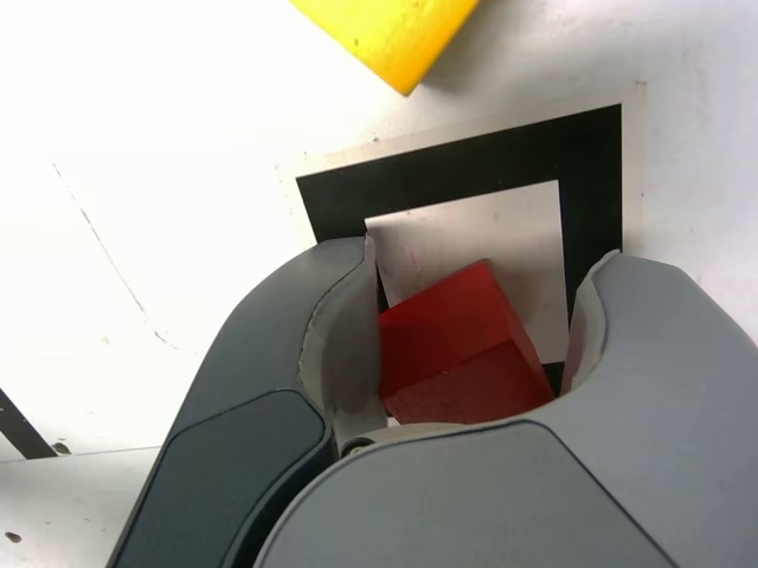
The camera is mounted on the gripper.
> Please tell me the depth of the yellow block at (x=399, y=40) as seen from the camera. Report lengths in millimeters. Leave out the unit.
91
